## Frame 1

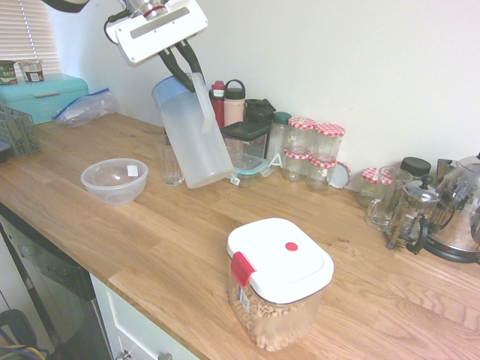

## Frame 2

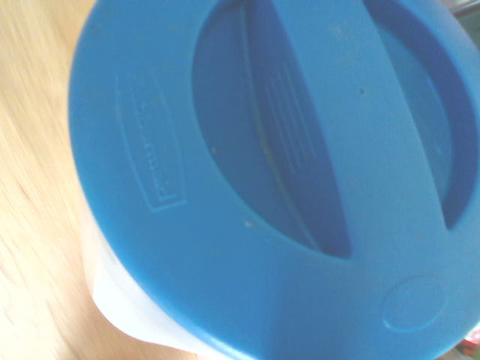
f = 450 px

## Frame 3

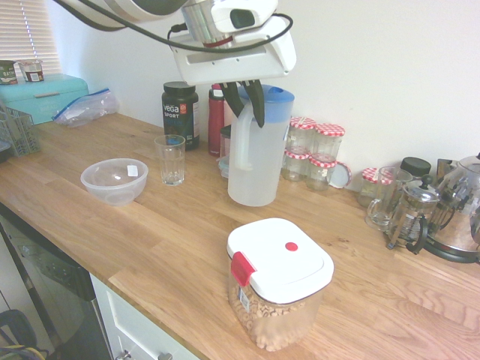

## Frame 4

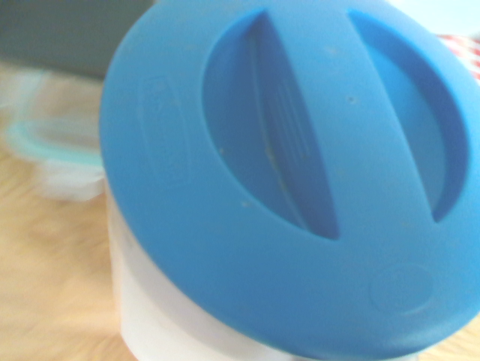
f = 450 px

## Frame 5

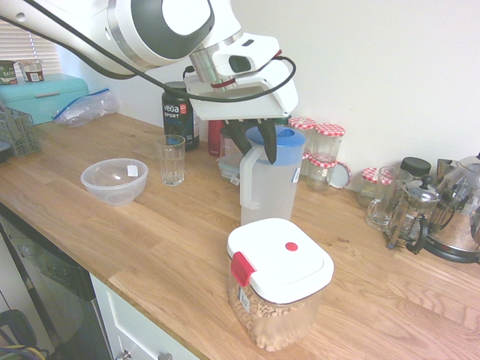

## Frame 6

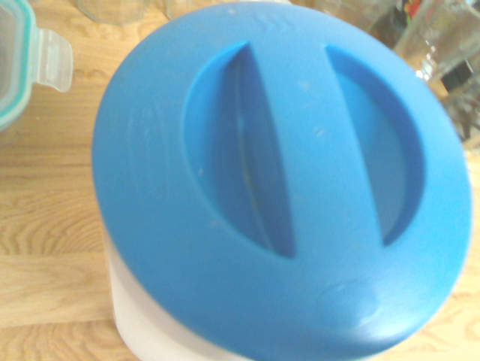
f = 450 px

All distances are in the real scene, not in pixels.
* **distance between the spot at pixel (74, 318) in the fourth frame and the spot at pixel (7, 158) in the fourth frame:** 16.3 centimetres.
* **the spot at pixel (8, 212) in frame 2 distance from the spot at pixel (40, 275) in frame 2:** 6.9 centimetres.
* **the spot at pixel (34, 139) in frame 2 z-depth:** 37.7 centimetres.
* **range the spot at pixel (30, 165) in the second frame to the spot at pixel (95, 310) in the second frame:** 16.3 centimetres.
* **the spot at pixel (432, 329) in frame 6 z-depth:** 40.6 centimetres.
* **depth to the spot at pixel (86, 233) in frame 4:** 42.0 centimetres.
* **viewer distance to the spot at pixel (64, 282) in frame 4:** 39.7 centimetres.
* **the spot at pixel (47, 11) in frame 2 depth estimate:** 33.8 centimetres.
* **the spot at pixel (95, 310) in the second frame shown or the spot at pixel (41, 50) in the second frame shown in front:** The spot at pixel (41, 50) in the second frame shown.
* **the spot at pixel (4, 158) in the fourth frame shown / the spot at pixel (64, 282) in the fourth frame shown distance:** 13.3 centimetres.
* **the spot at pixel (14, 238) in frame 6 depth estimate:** 34.0 centimetres.
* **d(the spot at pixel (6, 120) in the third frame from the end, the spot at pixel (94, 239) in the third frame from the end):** 12.9 centimetres.
